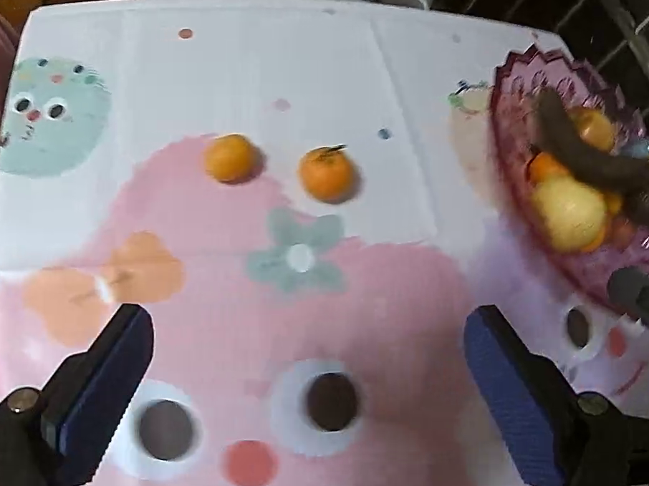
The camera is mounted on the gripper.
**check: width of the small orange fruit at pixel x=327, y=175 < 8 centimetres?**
Yep.

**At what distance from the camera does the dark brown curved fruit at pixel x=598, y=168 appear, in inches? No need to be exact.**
Around 13 inches.

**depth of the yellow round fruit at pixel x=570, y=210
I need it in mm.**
298 millimetres, roughly.

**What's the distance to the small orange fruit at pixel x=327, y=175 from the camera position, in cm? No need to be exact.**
Its depth is about 31 centimetres.

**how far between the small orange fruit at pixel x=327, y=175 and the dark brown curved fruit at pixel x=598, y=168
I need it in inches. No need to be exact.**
approx 10 inches

